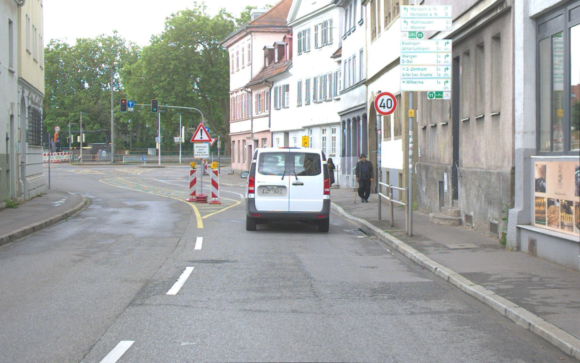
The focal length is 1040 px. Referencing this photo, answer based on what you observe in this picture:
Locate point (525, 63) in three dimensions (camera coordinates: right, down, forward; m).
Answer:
(3.89, -1.85, 16.98)

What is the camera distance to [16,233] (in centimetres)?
2170

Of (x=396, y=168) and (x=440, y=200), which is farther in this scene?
(x=396, y=168)

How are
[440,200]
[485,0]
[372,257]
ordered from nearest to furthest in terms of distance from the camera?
1. [372,257]
2. [485,0]
3. [440,200]

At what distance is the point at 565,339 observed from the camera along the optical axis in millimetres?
8959

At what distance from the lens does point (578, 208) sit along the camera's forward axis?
14.3 meters

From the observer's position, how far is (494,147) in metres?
19.9

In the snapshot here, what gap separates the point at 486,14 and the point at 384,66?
20560 millimetres

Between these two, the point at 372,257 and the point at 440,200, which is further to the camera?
the point at 440,200

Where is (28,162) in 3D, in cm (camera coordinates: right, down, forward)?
(-913, -52, 3635)

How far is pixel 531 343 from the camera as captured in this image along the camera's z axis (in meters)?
9.28

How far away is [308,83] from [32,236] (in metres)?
44.1

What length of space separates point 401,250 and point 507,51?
164 inches

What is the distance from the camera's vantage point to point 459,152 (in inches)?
944

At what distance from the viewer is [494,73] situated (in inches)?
780

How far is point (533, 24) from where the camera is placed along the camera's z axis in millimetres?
16322

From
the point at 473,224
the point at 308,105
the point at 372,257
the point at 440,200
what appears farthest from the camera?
the point at 308,105

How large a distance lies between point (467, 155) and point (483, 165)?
1.85 metres

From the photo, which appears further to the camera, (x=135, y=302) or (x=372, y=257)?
(x=372, y=257)

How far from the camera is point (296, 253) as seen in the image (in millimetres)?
18205

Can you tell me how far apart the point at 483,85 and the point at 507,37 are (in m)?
2.23

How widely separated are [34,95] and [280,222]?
2009 cm

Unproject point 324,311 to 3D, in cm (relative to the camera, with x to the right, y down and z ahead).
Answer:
(39, 141, 1103)
